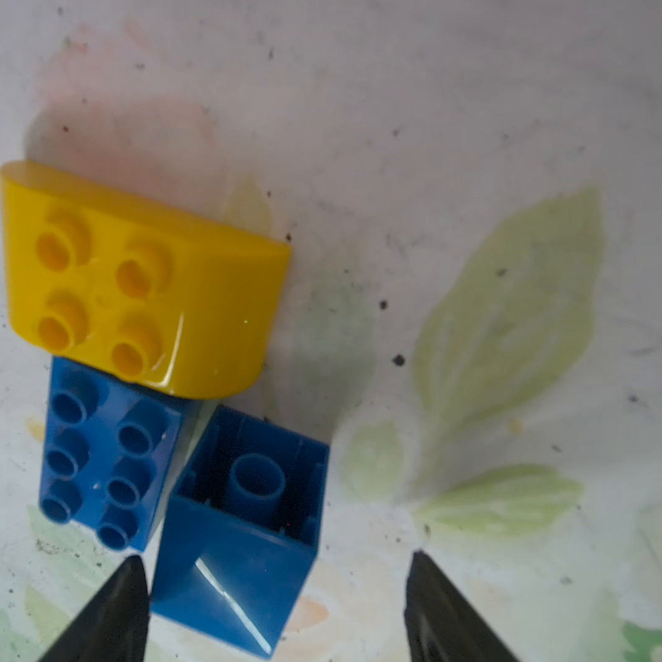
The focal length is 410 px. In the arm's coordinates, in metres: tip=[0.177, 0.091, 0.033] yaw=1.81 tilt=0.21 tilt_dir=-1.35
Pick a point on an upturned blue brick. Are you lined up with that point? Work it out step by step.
Upturned blue brick: pixel (241, 525)
Where the gripper would land: (280, 569)
Gap right in the picture ≈ -0.007 m
Gap up in the picture ≈ 0.017 m
Picture right, in the arm's axes = (cos(yaw), sin(yaw)) = (cos(1.81), sin(1.81)) = (-0.237, 0.972)
Picture up, in the arm's axes = (-sin(yaw), cos(yaw)) = (-0.972, -0.237)
Move = gap right · picture right + gap up · picture up = -0.007 · (-0.237, 0.972) + 0.017 · (-0.972, -0.237) = (-0.015, -0.011) m
New position = tip + move = (0.177, 0.091) + (-0.015, -0.011) = (0.162, 0.080) m
Distance to move = √((-0.015)² + (-0.011)²) = 0.019 m
Lined up (within 0.02 m)? 0.019 < 0.02, so yes
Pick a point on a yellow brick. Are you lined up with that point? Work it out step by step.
Yellow brick: pixel (145, 276)
Where the gripper would land: (280, 569)
Gap right in the picture ≈ -0.028 m
Gap up in the picture ≈ 0.061 m
Picture right, in the arm's axes = (cos(yaw), sin(yaw)) = (cos(1.81), sin(1.81)) = (-0.237, 0.972)
Picture up, in the arm's axes = (-sin(yaw), cos(yaw)) = (-0.972, -0.237)
Move = gap right · picture right + gap up · picture up = -0.028 · (-0.237, 0.972) + 0.061 · (-0.972, -0.237) = (-0.053, -0.042) m
New position = tip + move = (0.177, 0.091) + (-0.053, -0.042) = (0.124, 0.049) m
Distance to move = √((-0.053)² + (-0.042)²) = 0.068 m
Lined up (within 0.02 m)? 0.068 ≥ 0.02, so no
